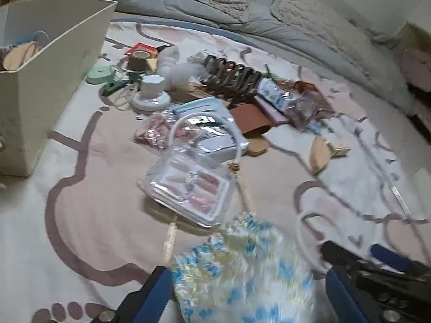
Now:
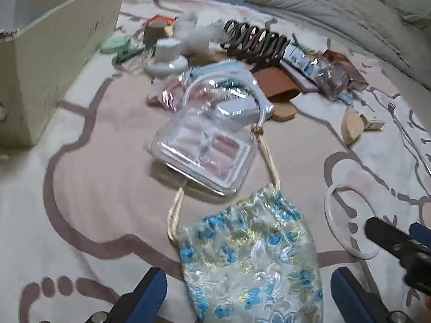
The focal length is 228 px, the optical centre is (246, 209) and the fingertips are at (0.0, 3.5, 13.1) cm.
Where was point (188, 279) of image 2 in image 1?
[180, 298]
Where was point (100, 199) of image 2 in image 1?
[100, 231]
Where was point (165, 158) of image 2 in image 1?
[156, 196]
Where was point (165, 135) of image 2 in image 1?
[155, 174]
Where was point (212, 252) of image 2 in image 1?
[199, 273]
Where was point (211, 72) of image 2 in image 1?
[192, 109]
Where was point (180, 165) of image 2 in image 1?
[170, 202]
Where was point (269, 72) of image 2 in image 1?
[244, 109]
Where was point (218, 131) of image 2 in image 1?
[201, 169]
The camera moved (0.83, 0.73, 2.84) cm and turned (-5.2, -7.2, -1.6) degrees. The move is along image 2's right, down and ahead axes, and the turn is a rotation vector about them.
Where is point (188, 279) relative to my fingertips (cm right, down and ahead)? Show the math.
Same point in image 1: (180, 298)
Lens distortion: noticeable, but triangulation still works here
Without the rotation = (180, 298) rotated by (5.2, 7.2, 1.6) degrees = (210, 271)
Shift in x = 210 - 188 = 22 px
Pixels from centre = 210 - 246 = -36 px
Depth = (focal length * move right - pixels from centre * move ahead) / shift = (228 * 0.83 - (-36) * 2.84) / 22 = (189.24 - (-102.24)) / 22 = 291.48 / 22 = 13.2 cm
Right of the camera: about -3.6 cm
Down from the camera: about 4.3 cm
From the fingertips = (right, down, depth) - fingertips = (-3.6, 4.3, 13.2) - (0.0, 3.5, 13.1) = (-3.6, 0.8, 0.1) cm
Would the fingertips close on that exact spot? maybe
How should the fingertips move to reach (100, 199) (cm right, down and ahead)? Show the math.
Same point in image 1: (100, 231)
Lens distortion: noticeable, but triangulation still works here
Without the rotation = (100, 231) rotated by (5.2, 7.2, 1.6) degrees = (138, 206)
Shift in x = 138 - 100 = 38 px
Pixels from centre = 138 - 246 = -108 px
Depth = (focal length * move right - pixels from centre * move ahead) / shift = (228 * 0.83 - (-108) * 2.84) / 38 = (189.24 - (-306.72)) / 38 = 495.96 / 38 = 13.1 cm
Right of the camera: about -9.8 cm
Down from the camera: about -0.7 cm
From the fingertips = (right, down, depth) - fingertips = (-9.8, -0.7, 13.1) - (0.0, 3.5, 13.1) = (-9.8, -4.2, 0.0) cm
Would the fingertips close on that exact spot? no
